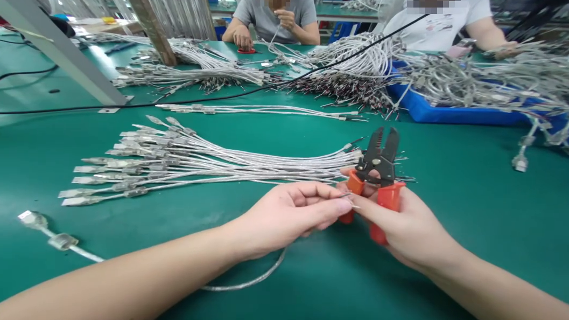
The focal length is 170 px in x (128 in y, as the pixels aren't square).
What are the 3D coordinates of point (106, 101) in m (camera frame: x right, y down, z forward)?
(-0.440, -0.192, 0.375)

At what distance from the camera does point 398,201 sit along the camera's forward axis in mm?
182

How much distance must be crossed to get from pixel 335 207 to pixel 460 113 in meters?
0.485

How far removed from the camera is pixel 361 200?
19.2cm

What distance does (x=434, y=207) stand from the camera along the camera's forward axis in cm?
36.9

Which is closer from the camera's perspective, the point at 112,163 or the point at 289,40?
the point at 112,163

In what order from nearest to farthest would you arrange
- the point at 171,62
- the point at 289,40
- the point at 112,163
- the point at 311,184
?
the point at 311,184, the point at 112,163, the point at 171,62, the point at 289,40

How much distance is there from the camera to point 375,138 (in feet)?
0.609

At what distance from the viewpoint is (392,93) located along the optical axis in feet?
1.693

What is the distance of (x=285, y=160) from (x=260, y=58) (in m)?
0.752

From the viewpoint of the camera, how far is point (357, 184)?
0.208 meters

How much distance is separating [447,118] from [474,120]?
5.5 centimetres

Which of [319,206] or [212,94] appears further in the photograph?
[212,94]

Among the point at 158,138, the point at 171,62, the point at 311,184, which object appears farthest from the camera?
the point at 171,62

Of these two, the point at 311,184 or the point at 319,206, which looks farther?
the point at 311,184

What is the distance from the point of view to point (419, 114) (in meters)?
0.438

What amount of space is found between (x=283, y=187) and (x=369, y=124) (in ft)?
1.185

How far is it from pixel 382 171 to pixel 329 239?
0.149 metres

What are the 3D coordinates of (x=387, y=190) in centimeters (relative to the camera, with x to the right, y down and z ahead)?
(10.3, 4.1, 17.9)

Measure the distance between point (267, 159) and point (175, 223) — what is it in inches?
7.69

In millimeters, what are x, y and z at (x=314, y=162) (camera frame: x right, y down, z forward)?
(54, 5, 314)

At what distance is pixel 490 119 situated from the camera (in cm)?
40.9

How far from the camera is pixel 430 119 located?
43.1 centimetres
